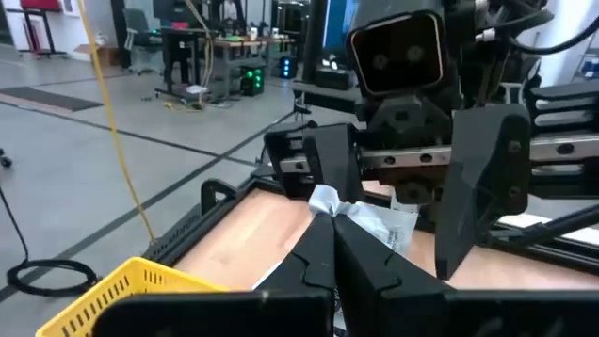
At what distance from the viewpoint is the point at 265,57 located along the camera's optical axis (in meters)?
4.88

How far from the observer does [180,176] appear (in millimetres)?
2326

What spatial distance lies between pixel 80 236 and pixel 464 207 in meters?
1.95

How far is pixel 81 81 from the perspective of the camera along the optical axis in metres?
4.37

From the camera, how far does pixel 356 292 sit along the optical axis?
0.07 meters

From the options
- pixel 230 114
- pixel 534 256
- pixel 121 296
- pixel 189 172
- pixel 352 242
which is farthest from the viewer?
pixel 230 114

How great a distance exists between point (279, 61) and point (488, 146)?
16.702 feet

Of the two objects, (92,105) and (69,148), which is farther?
(92,105)

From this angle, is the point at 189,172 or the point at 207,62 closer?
the point at 189,172

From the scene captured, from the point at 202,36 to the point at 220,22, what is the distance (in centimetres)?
32.0

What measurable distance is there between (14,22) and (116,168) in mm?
4467

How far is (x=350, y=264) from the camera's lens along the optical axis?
0.253 feet

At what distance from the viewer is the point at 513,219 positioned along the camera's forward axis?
0.62 metres

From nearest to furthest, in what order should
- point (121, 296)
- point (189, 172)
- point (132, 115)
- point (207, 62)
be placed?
point (121, 296) → point (189, 172) → point (132, 115) → point (207, 62)

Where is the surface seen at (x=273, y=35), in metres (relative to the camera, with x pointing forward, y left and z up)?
(4.637, 0.394, 2.023)

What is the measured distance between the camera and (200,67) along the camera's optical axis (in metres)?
4.26

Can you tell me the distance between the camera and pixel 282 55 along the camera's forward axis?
4.87m

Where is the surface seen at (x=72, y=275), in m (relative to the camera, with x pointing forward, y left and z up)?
(1.334, 1.002, -0.473)

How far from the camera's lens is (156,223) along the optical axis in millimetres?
1792

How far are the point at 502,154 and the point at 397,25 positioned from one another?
8.1 cm

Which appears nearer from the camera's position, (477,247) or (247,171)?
(477,247)

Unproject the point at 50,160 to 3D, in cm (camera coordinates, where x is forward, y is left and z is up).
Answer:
(230.9, 190.0, 6.1)

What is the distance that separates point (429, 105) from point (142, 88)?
5.14 meters
